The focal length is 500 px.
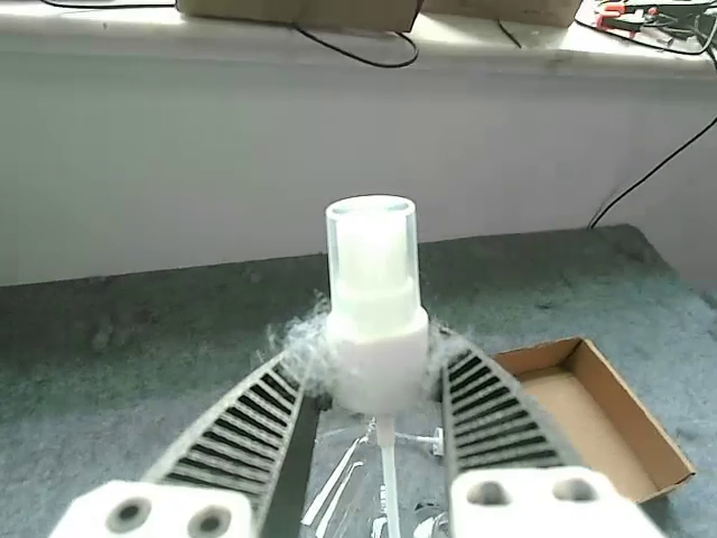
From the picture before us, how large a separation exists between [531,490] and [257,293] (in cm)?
50.5

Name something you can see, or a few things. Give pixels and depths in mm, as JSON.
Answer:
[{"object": "plain white wall", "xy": [201, 156], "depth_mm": 485}]

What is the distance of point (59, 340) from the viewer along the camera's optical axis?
1.567 ft

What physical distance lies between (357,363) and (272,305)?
1.477 feet

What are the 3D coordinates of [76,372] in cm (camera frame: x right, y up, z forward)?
(-25.2, -9.4, 45.6)

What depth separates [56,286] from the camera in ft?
1.719

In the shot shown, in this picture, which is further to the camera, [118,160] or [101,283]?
[101,283]

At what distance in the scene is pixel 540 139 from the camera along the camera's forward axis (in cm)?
61.4

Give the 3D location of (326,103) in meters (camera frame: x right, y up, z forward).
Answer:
(-0.031, 0.158, 0.489)

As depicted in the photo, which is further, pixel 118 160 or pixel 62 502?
pixel 118 160

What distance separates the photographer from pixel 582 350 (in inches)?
21.07

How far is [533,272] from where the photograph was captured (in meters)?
0.670

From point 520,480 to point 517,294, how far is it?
22.87 inches

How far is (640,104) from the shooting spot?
2.057 feet

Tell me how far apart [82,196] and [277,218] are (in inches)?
7.50

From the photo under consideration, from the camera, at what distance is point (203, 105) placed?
0.452m

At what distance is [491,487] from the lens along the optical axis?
7.9cm
